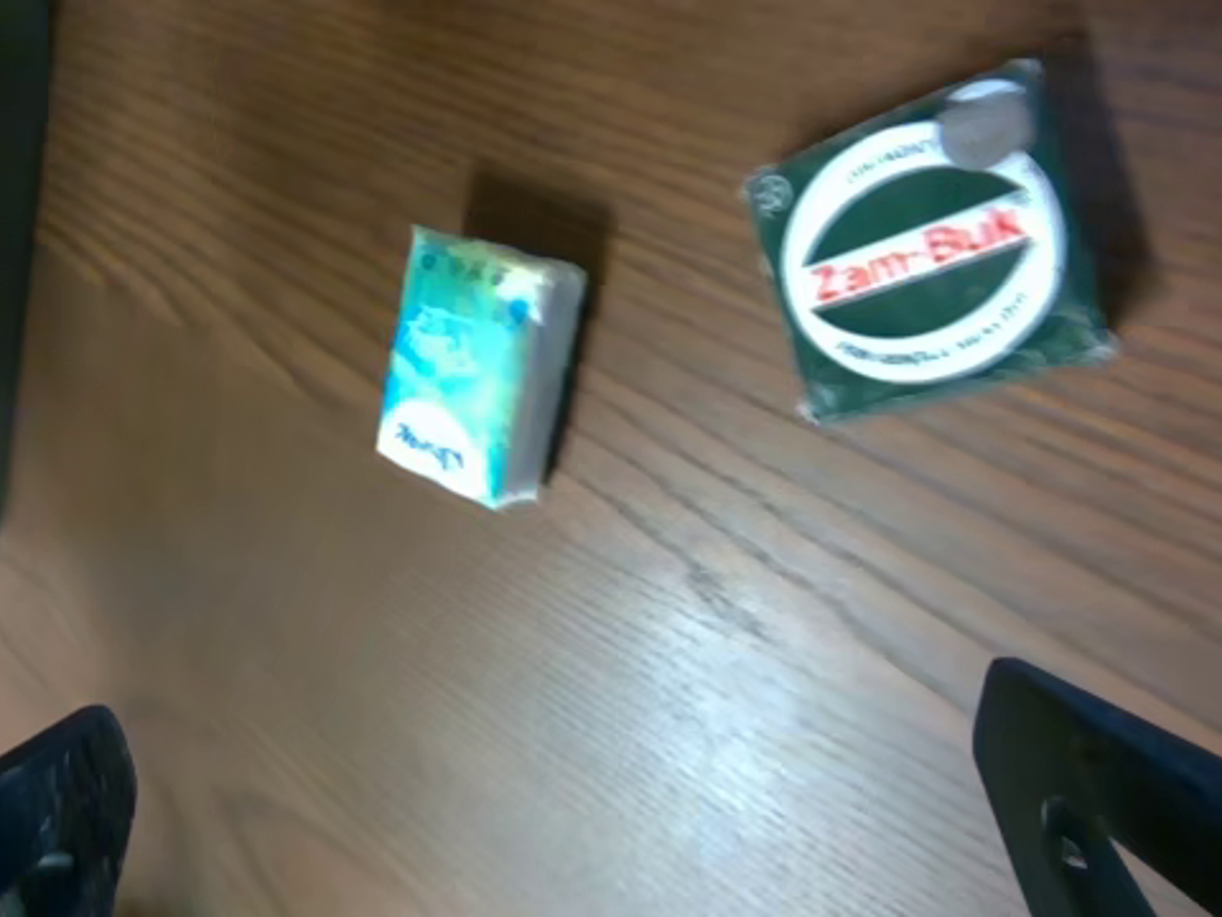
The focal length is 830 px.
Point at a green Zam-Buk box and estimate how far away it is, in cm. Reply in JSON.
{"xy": [925, 245], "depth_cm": 17.8}
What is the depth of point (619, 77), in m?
0.234
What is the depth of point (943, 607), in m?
0.210
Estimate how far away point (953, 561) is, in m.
0.207
